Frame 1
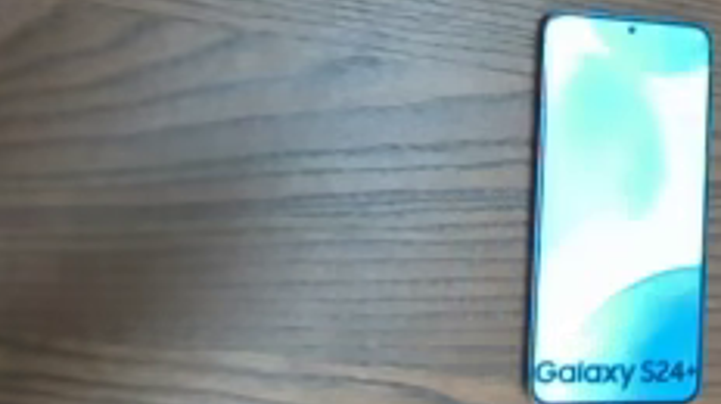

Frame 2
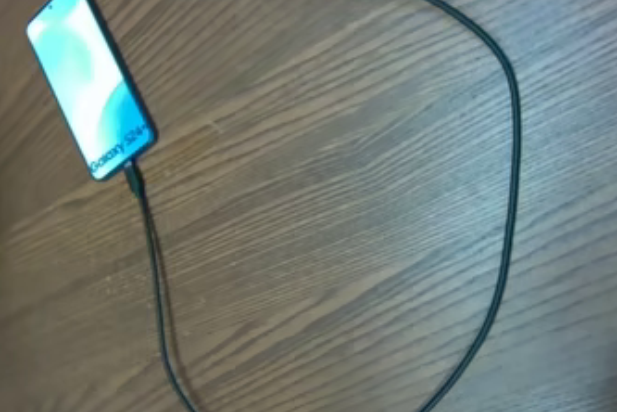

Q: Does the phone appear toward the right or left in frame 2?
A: Left
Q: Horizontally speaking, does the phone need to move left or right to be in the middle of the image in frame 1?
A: Left
